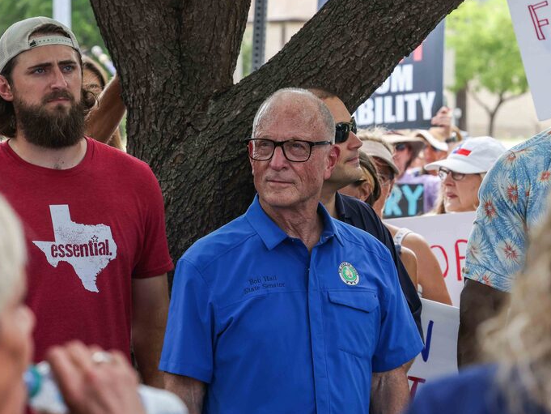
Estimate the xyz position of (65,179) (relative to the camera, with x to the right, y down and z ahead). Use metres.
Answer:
(-0.74, -0.10, 3.38)

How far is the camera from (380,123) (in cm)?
810

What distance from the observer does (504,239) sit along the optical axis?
3.51 m

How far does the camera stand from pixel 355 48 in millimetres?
4109

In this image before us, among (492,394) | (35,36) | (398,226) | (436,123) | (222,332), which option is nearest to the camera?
(492,394)

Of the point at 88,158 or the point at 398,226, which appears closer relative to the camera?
the point at 88,158

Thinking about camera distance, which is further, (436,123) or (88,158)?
(436,123)

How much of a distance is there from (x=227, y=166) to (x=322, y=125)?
0.73m

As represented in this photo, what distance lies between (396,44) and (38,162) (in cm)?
164

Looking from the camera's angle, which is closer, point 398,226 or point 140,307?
point 140,307

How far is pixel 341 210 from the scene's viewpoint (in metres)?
4.11

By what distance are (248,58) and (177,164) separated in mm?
26482

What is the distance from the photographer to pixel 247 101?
13.7ft

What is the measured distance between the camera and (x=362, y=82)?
419 centimetres

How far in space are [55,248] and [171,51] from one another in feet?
4.42

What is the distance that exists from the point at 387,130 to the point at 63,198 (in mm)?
4790

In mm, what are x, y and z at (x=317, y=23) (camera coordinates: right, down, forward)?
(185, -808, 4212)

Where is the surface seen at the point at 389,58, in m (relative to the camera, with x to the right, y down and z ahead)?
(0.50, -0.64, 4.16)

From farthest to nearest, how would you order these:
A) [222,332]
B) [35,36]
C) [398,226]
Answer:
[398,226] → [35,36] → [222,332]

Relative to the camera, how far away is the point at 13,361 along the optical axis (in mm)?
1405

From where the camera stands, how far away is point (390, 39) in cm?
411

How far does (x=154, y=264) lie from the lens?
356 cm

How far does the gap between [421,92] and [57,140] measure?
4841 mm
